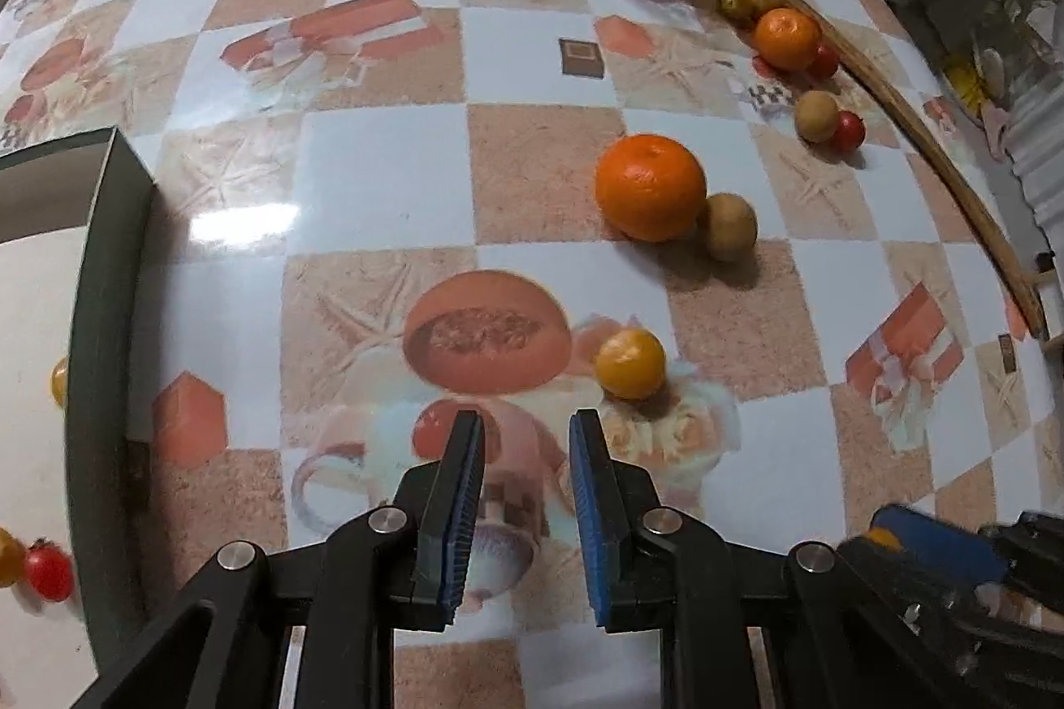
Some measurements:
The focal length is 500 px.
To swap the brown kiwi at (727, 226) and the curved wooden stick at (929, 155), which way should someone at the camera slide the brown kiwi at (727, 226), right or left? right
If the curved wooden stick at (929, 155) tows the brown kiwi at (727, 226) behind it, which way is the pair heading in the image, right or left? right
Of two statements, 'the dark-rimmed tray at (110, 245) is left of the centre' and 'the dark-rimmed tray at (110, 245) is right of the centre', which is false, the first or the second? the second
